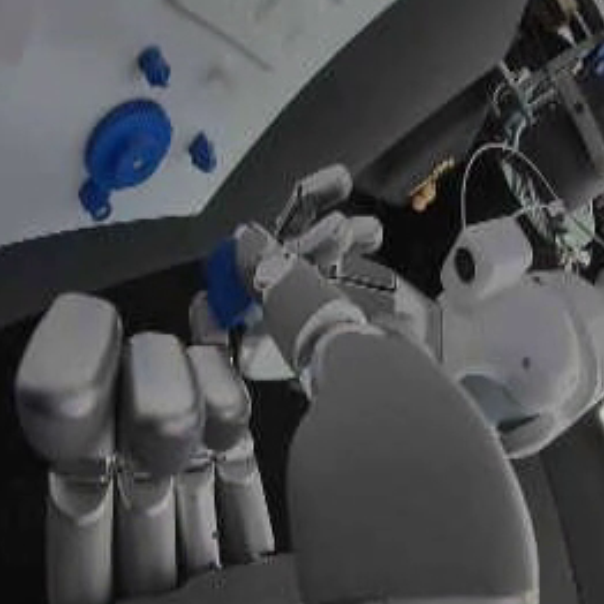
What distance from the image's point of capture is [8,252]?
171 mm

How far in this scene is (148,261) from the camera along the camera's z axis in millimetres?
384

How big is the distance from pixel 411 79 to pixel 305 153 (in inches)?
7.04

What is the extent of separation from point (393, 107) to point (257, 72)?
1.043ft

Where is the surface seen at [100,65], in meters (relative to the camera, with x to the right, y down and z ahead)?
(-0.101, -0.106, 0.130)

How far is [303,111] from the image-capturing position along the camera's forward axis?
1.100 feet

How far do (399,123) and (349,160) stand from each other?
0.368 ft

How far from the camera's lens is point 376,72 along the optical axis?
1.127 feet

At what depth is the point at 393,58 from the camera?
33.3 cm

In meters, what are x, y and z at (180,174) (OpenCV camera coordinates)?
(-0.108, -0.098, 0.269)

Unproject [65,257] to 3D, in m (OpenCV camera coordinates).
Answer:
(-0.216, -0.043, 0.239)

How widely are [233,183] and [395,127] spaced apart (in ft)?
1.14

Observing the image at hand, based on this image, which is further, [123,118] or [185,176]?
[185,176]

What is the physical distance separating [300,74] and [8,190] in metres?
0.23

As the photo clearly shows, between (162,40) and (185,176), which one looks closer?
(162,40)

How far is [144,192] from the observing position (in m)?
0.25

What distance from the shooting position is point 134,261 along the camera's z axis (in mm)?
355

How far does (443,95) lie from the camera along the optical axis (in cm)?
53.2

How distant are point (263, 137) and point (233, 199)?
0.10 m

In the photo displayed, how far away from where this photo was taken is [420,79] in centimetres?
42.2
